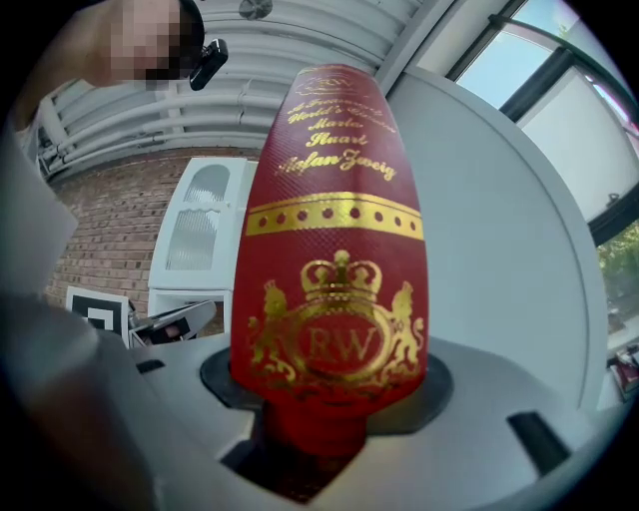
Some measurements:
Question: Give the depth of pixel x=194, y=180 relative to the camera. Answer in metres.
Answer: 0.511

Question: Give the depth of pixel x=213, y=176 relative to the camera. Answer in metres.
Answer: 0.546

Question: Give the depth of pixel x=236, y=135 relative to the camera. Answer in metres.
Answer: 0.923

Question: Give the depth of pixel x=439, y=206 relative to the camera. Answer in metres.
Answer: 0.652

Question: Give the depth of pixel x=227, y=304 relative to the camera. Answer in metres.
Answer: 0.417

